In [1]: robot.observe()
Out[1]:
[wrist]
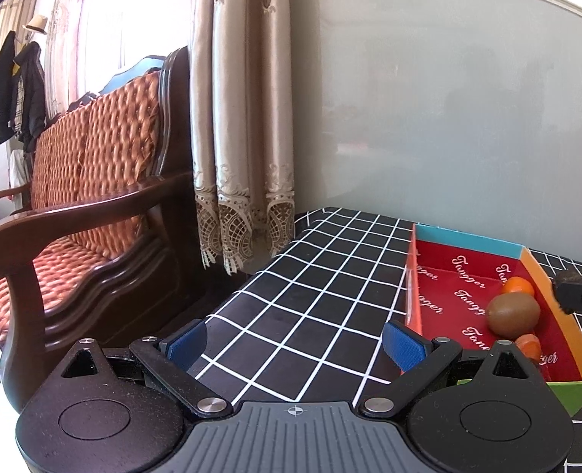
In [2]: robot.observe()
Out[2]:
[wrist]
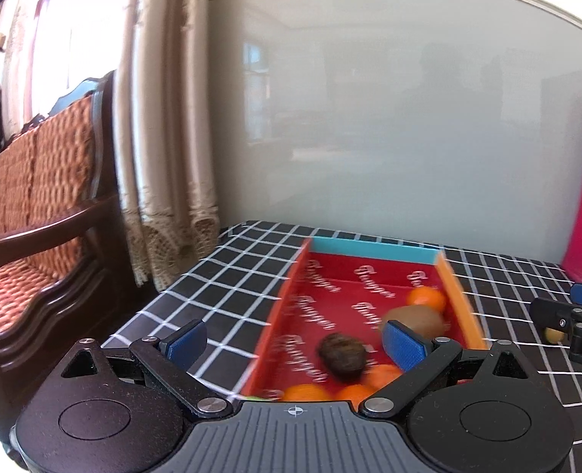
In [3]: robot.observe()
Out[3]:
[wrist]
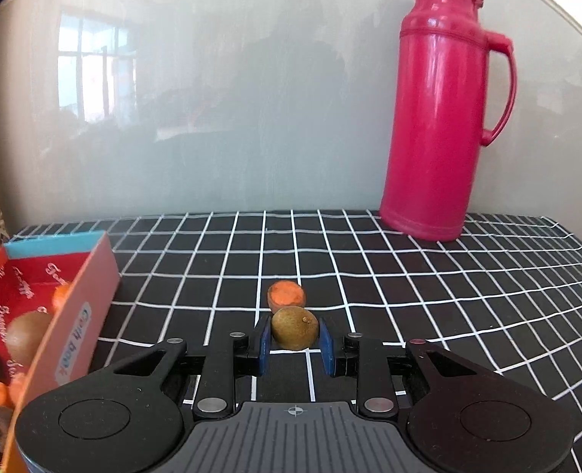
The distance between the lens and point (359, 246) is 33.6 cm.
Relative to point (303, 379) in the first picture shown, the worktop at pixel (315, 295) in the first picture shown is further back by 10.0 cm.
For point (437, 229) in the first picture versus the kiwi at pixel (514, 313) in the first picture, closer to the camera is the kiwi at pixel (514, 313) in the first picture.
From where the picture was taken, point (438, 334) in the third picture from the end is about 23.4 cm away.
